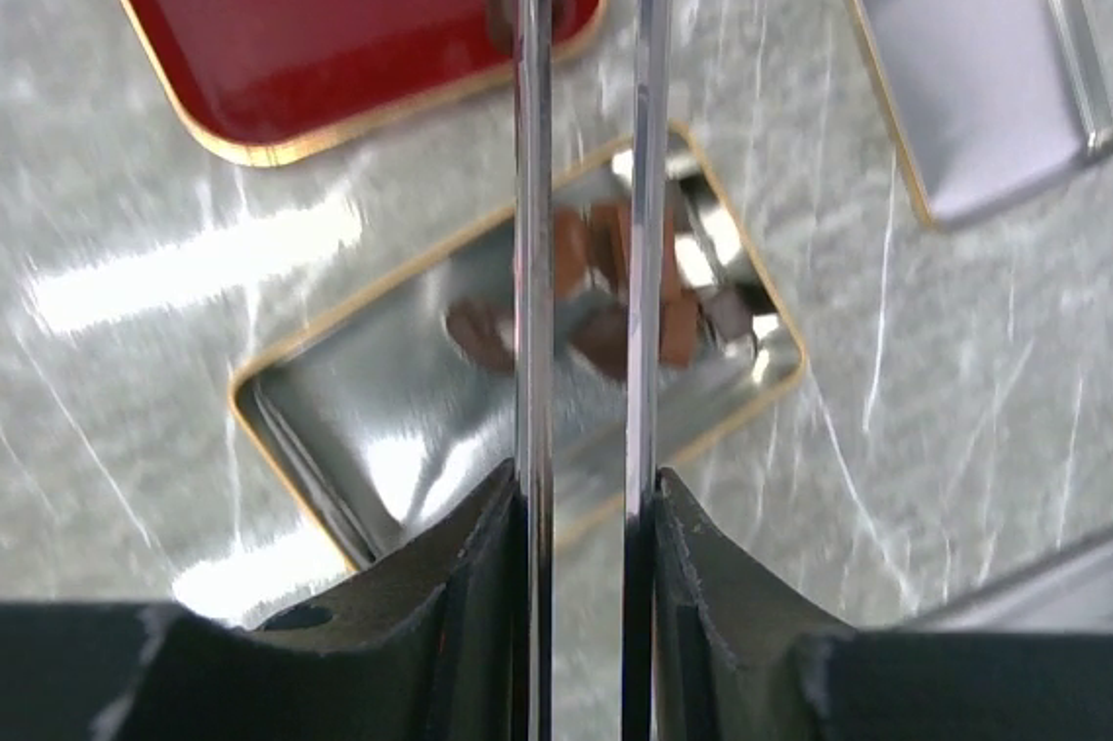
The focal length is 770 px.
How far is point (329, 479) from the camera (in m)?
0.312
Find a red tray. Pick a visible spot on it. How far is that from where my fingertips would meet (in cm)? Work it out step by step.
Where the fingertips would meet: pixel (592, 479), depth ≈ 14.9 cm
Red tray: pixel (294, 30), depth ≈ 28.9 cm
Forward = object depth − fingertip depth = 28.9 − 14.9 = 14.0 cm
Right of the fingertips ≈ -11.9 cm
Down from the fingertips ≈ -15.4 cm
Straight-line distance = √(forward² + right² + down²) = √(14.0² + (-11.9)² + (-15.4)²) = 24.0 cm
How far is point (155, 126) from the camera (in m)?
0.282
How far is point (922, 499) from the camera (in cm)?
38.8
